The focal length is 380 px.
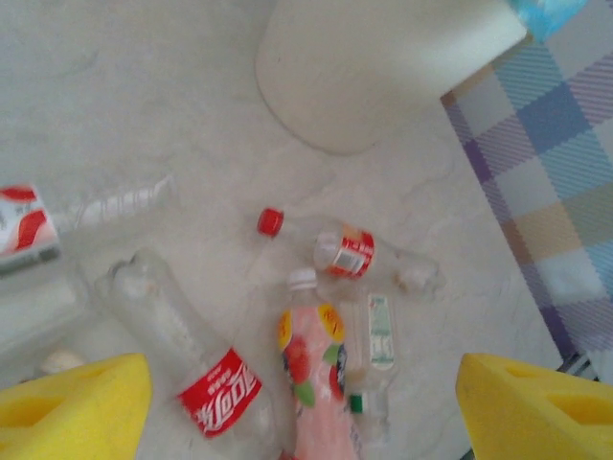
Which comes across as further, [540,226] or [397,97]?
[540,226]

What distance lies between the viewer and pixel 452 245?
1.921 feet

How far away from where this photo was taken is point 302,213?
0.47 metres

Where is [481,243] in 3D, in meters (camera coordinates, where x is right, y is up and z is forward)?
(0.299, -0.021, 0.621)

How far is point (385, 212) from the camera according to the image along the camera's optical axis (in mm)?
540

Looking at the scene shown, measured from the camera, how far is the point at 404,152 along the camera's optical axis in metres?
0.60

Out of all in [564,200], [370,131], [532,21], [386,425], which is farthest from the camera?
[564,200]

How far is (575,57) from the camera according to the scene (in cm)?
58.5

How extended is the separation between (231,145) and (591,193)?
1.896 feet

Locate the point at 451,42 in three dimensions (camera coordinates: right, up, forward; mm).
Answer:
(126, 158, 312)

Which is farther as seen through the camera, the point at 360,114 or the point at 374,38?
the point at 360,114

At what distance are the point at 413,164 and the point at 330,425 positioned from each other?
41.8cm

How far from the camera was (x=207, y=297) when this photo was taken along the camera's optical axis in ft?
1.25

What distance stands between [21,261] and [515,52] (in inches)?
30.40

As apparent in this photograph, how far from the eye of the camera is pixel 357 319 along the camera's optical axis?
39.9cm

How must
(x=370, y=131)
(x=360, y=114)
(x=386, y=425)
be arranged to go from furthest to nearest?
(x=370, y=131) → (x=360, y=114) → (x=386, y=425)

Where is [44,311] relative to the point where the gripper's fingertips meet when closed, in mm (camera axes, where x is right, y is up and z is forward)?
(-189, -24, 180)

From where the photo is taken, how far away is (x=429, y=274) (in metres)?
0.47

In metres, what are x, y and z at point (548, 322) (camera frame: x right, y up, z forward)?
(0.464, -0.171, 0.698)

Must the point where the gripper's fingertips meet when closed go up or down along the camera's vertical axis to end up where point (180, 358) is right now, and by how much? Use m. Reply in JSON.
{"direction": "down", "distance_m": 0.068}

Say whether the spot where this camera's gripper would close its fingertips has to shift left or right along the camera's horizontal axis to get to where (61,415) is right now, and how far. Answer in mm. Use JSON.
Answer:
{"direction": "left", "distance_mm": 41}

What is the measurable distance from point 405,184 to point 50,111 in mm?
464

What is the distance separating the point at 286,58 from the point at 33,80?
25.9cm

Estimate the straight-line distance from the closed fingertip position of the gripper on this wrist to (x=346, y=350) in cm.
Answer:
31.5

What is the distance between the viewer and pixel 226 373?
31.1 cm

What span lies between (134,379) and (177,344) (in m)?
0.24

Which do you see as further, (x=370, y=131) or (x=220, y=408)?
(x=370, y=131)
